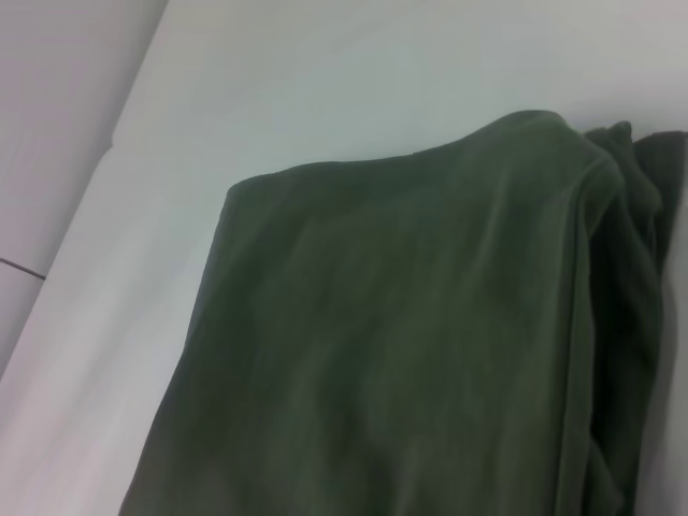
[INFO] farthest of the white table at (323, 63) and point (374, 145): white table at (323, 63)
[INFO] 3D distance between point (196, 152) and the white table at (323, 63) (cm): 16
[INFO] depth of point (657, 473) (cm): 19
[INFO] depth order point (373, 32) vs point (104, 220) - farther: point (104, 220)
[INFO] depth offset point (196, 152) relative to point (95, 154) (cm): -21
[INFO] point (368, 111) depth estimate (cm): 39
